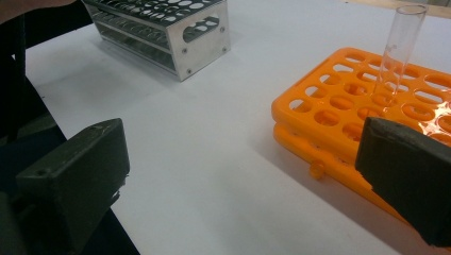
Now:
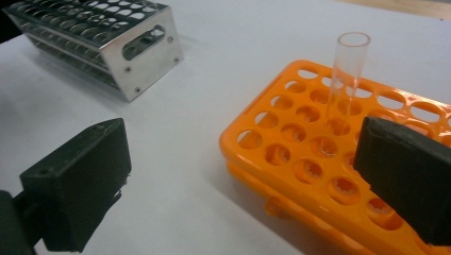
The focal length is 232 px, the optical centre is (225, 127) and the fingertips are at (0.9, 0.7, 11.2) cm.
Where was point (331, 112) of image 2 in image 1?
[378, 88]
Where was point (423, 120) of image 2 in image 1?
out of view
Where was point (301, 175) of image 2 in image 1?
[351, 135]
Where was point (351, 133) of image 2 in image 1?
[398, 106]
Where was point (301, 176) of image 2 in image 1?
[351, 136]
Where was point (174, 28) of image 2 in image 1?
[227, 20]
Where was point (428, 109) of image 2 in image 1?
out of view
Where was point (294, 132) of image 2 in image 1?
[342, 102]
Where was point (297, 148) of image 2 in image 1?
[345, 114]
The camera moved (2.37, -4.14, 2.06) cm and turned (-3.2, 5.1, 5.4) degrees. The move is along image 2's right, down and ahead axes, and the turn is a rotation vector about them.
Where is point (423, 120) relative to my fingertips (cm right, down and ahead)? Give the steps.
Same point in image 1: out of view, so can't triangulate
Depth by eye ≈ 16.0 cm
Right of the camera ≈ 13.9 cm
Down from the camera ≈ -0.5 cm
From the fingertips = (right, down, depth) - fingertips = (13.9, -0.5, 16.0) - (0.9, 0.7, 11.2) = (13.0, -1.2, 4.8) cm
Between the fingers? no
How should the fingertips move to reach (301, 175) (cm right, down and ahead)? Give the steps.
Same point in image 1: (351, 135)
Lens distortion: small
With the camera's turn undone = (351, 135) rotated by (3.2, -5.1, -5.4) degrees = (325, 112)
Disparity in y = 112 - 175 = -63 px
Pixels from centre = 112 - 127 = -15 px
Depth = (focal length · move down - pixels from centre · move ahead) / disparity = (232 · (-4.14) - (-15) · 2.06) / (-63) = (-960.48 - (-30.9)) / (-63) = -929.58 / (-63) = 14.8 cm
Right of the camera = (x - centre x) · depth / focal length = (301 - 225) · 14.8 / 232 = 4.8 cm
Down from the camera = (y - centre y) · depth / focal length = (175 - 127) · 14.8 / 232 = 3.1 cm
From the fingertips = (right, down, depth) - fingertips = (4.8, 3.1, 14.8) - (0.9, 0.7, 11.2) = (3.9, 2.4, 3.6) cm
Between the fingers? no
